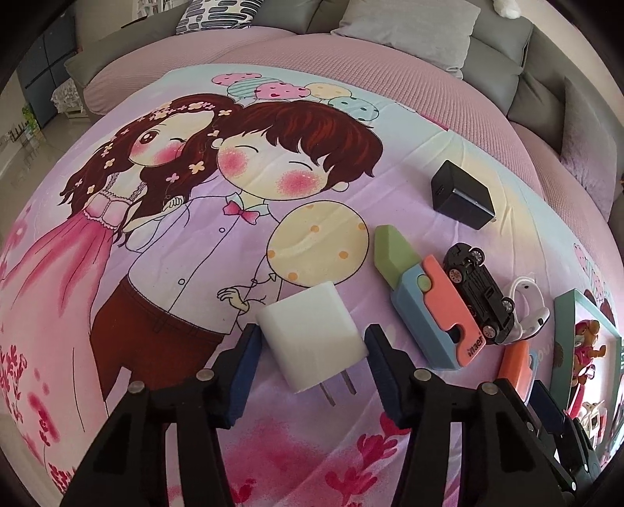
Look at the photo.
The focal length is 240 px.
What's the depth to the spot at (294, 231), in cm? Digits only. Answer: 15.3
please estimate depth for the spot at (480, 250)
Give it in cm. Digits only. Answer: 13.7
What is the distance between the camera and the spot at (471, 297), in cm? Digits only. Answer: 12.5
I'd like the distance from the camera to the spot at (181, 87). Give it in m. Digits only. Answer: 0.217
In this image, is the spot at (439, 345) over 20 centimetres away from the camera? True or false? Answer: False.
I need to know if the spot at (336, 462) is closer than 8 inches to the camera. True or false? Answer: True.
